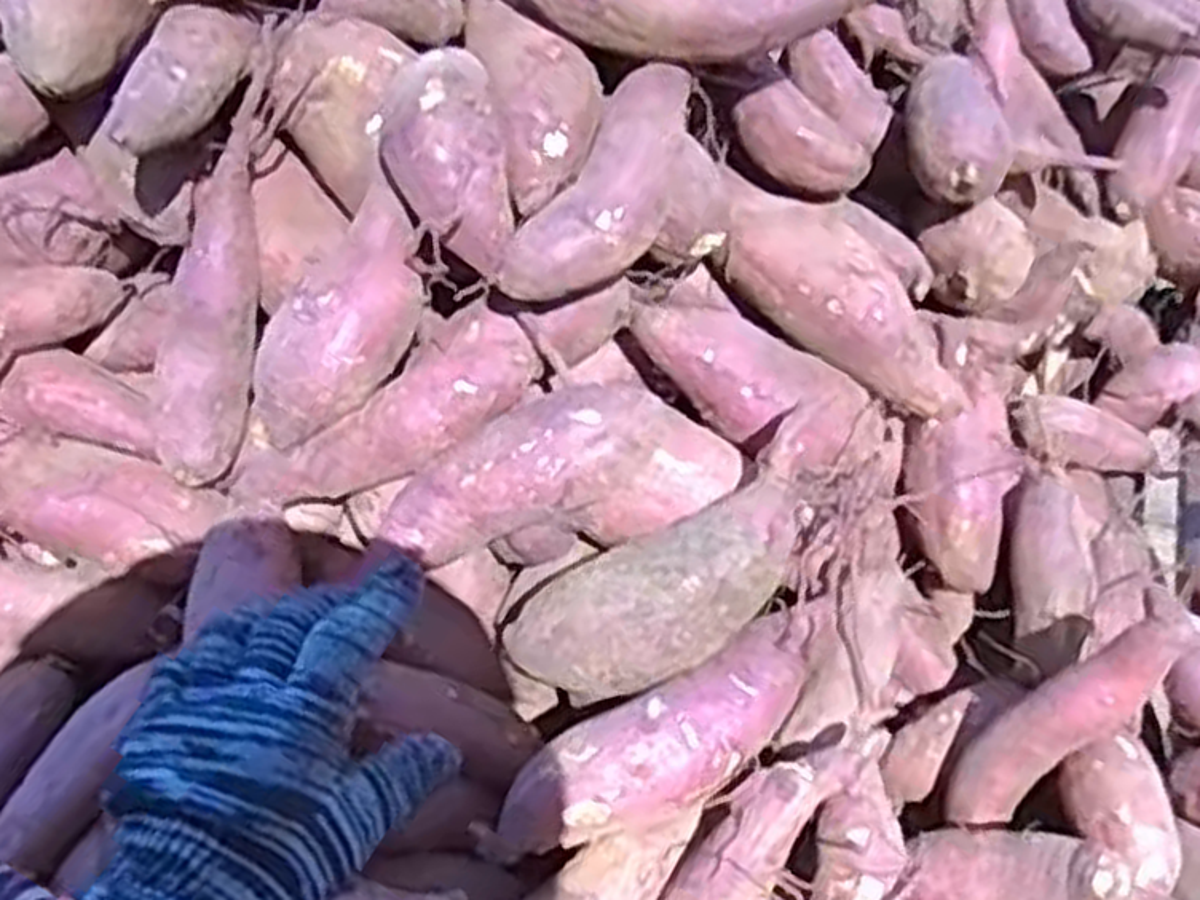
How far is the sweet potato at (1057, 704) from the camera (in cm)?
57.8
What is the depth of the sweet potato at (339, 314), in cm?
56.3
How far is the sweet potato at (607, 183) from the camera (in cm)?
56.4
